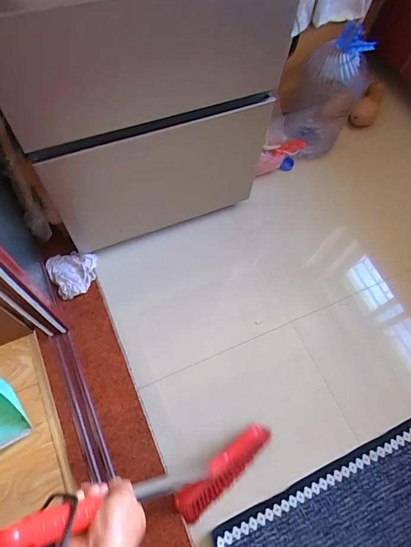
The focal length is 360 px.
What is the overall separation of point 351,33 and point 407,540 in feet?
4.956

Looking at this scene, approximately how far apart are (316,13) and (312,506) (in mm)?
1545

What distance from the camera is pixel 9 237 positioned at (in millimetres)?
1067

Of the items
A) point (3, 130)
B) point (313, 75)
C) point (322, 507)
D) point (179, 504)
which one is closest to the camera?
point (3, 130)

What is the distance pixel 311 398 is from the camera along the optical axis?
1.099 m

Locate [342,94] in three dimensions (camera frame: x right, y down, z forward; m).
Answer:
(0.500, -0.651, 1.305)

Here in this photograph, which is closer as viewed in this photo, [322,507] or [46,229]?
[322,507]

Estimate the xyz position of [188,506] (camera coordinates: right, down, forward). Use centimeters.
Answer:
(-4.2, 57.3, 88.2)

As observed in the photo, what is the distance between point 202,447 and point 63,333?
1.730 ft

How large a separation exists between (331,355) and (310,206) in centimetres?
129.7

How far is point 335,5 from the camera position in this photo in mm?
1238

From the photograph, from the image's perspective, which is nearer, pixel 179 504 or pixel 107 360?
pixel 179 504

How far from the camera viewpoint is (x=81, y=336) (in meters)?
1.083

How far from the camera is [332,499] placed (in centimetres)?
97.3

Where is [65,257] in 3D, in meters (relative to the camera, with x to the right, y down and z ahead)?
(-0.466, -0.052, 1.191)

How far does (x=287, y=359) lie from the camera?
3.719 feet

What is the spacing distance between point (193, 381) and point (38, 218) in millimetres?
677

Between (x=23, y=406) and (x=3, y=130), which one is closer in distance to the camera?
(x=3, y=130)

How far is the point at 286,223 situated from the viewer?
7.518 feet

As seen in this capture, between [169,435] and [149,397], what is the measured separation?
4.85 inches

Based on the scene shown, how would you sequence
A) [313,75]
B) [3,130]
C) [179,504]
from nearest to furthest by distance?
[3,130], [179,504], [313,75]

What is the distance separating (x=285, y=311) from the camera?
1202 millimetres

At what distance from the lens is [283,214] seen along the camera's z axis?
2.240m
